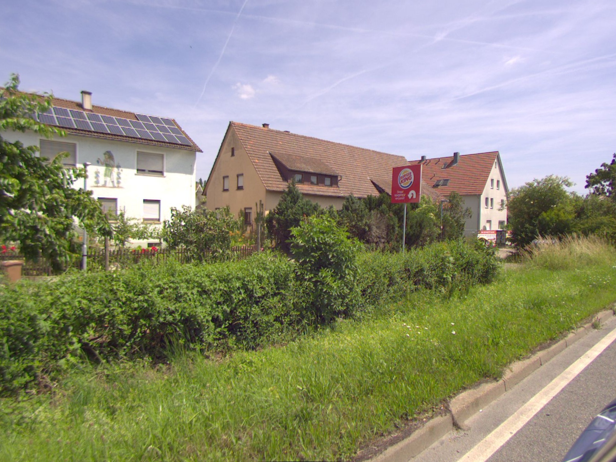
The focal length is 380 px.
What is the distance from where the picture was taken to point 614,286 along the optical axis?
8.97 metres

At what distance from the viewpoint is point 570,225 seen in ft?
76.5

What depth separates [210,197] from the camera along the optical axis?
35.8 metres

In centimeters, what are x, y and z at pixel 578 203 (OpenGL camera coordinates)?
(1694, 163, -2421)

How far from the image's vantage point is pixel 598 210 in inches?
907

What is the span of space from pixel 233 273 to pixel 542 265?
1410cm

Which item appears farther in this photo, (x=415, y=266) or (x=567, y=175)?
(x=567, y=175)

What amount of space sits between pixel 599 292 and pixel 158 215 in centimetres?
2213

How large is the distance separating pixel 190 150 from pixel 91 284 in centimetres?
2142

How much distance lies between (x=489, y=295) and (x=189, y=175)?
20.5m

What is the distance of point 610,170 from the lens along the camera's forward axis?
1335 inches

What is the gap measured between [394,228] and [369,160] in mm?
18694

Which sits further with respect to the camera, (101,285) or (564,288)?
(564,288)

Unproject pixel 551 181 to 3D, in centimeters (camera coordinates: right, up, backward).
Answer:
(1563, 304, -2480)

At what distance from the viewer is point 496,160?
52871 mm

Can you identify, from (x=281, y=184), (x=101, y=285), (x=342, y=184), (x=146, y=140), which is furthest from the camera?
(x=342, y=184)

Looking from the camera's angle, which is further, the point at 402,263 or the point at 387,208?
the point at 387,208

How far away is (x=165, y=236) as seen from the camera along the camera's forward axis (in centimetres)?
720

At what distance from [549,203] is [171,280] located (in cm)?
2734

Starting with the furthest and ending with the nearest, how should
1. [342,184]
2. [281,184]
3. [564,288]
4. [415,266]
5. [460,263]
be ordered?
[342,184]
[281,184]
[460,263]
[415,266]
[564,288]

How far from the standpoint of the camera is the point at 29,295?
4.27m

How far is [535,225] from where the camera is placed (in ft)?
80.9

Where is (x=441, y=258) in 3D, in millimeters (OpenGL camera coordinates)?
(3438, -676, -9882)
